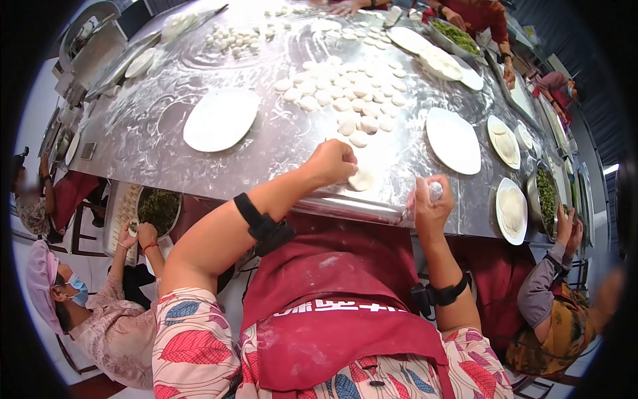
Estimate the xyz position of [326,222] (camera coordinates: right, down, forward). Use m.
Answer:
(0.009, 0.036, 0.431)

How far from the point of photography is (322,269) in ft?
1.156

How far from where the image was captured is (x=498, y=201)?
39.6 cm

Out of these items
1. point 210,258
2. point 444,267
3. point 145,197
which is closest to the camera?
point 210,258

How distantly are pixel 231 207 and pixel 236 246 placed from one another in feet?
0.167

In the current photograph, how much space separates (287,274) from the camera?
1.206 feet

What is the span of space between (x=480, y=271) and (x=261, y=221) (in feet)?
2.242

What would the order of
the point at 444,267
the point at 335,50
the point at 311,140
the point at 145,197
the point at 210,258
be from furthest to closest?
the point at 145,197
the point at 335,50
the point at 311,140
the point at 444,267
the point at 210,258

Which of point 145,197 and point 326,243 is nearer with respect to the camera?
point 326,243

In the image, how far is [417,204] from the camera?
29.4 centimetres

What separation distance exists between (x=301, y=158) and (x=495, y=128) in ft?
2.051

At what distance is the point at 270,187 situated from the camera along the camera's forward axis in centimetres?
25.7

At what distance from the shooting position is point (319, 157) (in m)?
0.301

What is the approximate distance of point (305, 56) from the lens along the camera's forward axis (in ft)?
1.502

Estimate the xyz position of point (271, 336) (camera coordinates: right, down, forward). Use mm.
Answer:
(-62, 159, 205)

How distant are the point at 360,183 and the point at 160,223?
736 millimetres

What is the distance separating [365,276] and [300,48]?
0.617 m

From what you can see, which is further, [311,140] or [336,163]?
[311,140]

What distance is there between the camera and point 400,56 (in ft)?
1.594

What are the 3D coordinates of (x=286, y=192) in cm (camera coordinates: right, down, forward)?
(-4.8, -1.7, 26.8)

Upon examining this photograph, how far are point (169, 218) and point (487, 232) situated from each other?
1.028 meters

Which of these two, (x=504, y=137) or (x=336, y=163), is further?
(x=504, y=137)

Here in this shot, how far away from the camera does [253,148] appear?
15.62 inches
